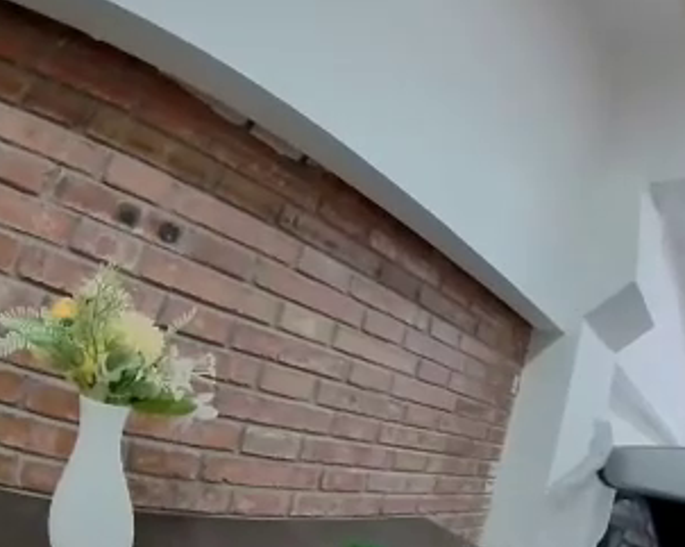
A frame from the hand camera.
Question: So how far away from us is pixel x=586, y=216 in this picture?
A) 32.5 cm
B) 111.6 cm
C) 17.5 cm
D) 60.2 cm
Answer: B)

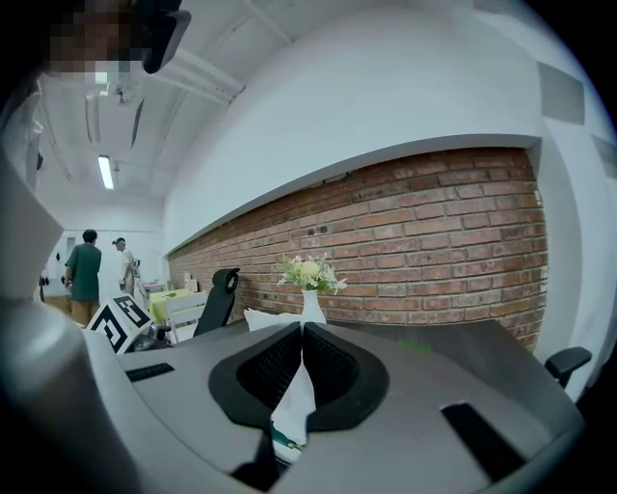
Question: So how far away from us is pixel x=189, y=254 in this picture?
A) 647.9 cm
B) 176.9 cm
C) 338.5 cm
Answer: B)

